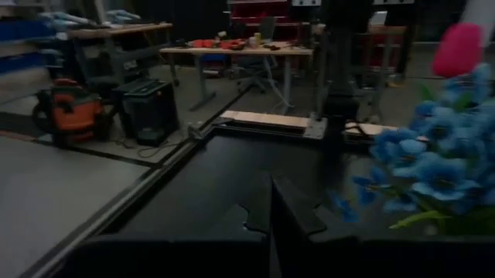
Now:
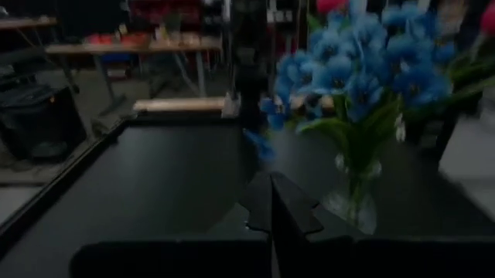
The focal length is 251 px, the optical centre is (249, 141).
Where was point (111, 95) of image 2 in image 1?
[204, 91]
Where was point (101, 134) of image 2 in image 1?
[194, 139]
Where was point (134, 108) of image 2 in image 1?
[223, 115]
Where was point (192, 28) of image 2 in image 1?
[286, 34]
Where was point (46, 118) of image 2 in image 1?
[152, 108]
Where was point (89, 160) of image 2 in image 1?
[182, 162]
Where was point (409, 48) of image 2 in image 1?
out of view
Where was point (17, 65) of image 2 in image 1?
[139, 60]
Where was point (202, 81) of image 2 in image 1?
[287, 87]
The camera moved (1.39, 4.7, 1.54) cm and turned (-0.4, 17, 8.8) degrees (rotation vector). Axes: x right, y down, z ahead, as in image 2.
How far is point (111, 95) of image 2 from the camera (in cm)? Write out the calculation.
Match in image 1: (204, 91)
Lens distortion: small
Corrected for the turn = (204, 91) rotated by (0.4, -17, -8.8) degrees = (112, 98)
Parallax in y = 98 − 95 = 3 px, too small to triangulate
Depth ≈ 311.3 cm
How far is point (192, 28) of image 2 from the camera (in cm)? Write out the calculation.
Match in image 1: (286, 34)
Lens distortion: small
Corrected for the turn = (286, 34) rotated by (0.4, -17, -8.8) degrees = (194, 32)
Parallax in y = 32 − 28 = 4 px, too small to triangulate
Depth ≈ 350.5 cm
